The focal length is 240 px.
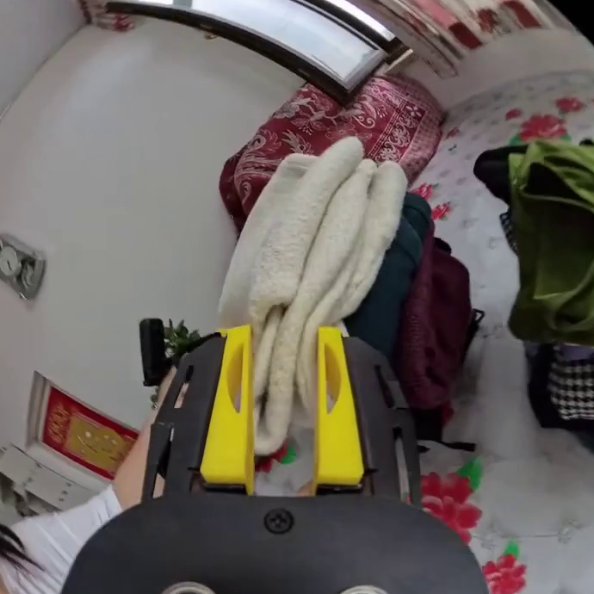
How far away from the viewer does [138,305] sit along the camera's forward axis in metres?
1.41

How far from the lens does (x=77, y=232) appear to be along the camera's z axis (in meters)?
1.16

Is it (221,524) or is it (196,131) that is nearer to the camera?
(221,524)

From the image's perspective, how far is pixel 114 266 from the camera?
1.30 metres

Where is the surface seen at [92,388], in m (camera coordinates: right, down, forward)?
(-1.579, 0.663, 1.343)

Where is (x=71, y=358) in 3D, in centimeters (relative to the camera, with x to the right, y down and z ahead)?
(-168.3, 39.9, 125.5)

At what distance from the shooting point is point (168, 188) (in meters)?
1.34

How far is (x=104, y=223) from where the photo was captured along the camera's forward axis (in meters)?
1.23

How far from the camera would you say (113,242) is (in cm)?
127.3

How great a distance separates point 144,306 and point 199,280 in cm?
42.3

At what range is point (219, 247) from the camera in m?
1.55

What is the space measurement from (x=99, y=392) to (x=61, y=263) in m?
1.02

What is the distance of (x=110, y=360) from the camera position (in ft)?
4.51

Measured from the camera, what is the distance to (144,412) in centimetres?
151.3

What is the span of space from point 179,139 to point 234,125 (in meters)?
0.37

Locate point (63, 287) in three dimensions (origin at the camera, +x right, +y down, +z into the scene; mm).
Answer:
(-1592, -140, 1174)

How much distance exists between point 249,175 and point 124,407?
1886mm

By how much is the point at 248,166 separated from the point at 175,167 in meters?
0.58

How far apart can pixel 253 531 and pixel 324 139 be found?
1382mm

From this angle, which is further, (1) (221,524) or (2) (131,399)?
(2) (131,399)

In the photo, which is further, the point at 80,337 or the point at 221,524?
the point at 80,337
